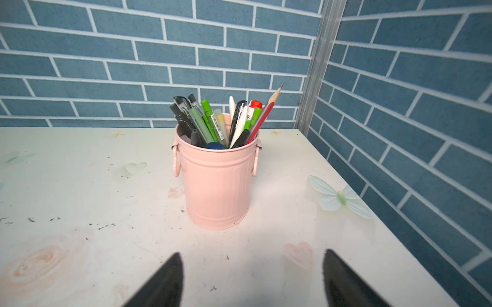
1. Camera distance of the pink cup @ column 218, row 183?
In camera coordinates, the pink cup @ column 218, row 183 has a depth of 18.8 centimetres.
2. In this picture, the pink cup @ column 218, row 183 is left of the gripper or right?
Horizontally, the pink cup @ column 218, row 183 is offset from the gripper to the left.
